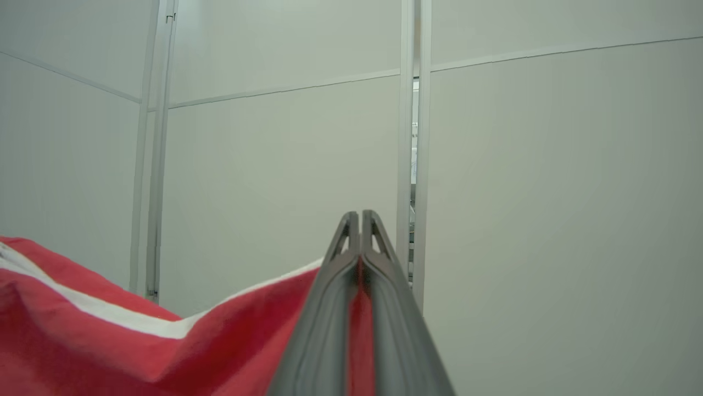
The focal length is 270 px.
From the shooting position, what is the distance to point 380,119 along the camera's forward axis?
29.46 inches

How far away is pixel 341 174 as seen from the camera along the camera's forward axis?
2.556 feet

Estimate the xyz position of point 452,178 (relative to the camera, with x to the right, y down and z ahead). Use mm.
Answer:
(270, -51, 713)

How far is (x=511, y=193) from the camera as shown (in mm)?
668

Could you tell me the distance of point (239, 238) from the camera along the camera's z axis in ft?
2.92

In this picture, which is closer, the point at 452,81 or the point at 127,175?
the point at 452,81

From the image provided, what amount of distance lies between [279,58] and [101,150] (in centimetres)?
73.2

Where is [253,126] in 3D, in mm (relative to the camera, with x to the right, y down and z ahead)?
(-319, -235, 884)

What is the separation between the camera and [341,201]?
2.552 feet

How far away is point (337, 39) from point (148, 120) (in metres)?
0.84

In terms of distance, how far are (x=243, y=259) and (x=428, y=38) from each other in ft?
2.86

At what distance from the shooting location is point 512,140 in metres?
0.67

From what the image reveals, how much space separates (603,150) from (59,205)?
4.976 feet

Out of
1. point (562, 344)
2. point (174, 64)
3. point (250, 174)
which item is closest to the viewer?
point (562, 344)

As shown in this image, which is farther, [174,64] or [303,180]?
[174,64]

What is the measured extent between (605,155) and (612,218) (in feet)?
0.48

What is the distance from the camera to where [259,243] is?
0.87 m

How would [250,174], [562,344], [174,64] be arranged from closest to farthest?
[562,344] → [250,174] → [174,64]

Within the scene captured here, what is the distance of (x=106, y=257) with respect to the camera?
954 mm

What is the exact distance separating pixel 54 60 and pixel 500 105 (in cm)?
131.9

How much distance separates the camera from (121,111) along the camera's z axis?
3.372 feet

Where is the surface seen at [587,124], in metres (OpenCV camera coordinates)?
(0.563, -0.176, 0.622)

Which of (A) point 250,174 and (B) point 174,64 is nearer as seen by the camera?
(A) point 250,174
